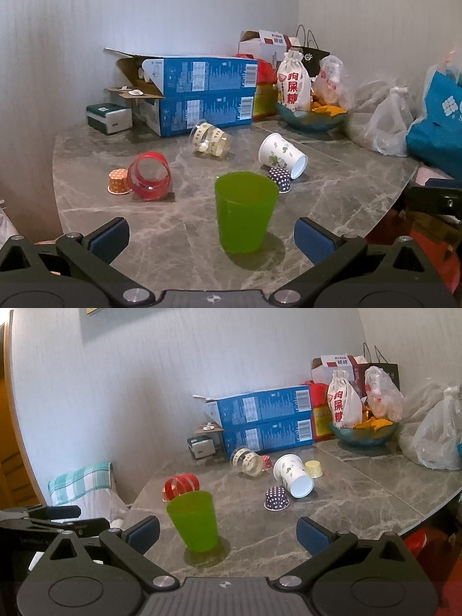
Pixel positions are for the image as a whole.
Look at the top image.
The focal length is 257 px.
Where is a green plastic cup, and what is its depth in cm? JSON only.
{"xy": [244, 213], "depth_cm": 25.9}
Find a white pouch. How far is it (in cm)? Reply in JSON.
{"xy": [293, 83], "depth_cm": 67.5}
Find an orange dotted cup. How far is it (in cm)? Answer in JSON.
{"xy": [118, 181], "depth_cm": 39.2}
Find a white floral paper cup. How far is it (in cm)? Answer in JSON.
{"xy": [283, 155], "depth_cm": 45.2}
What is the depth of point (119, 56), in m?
0.72
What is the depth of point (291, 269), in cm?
26.7
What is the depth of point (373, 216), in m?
0.35
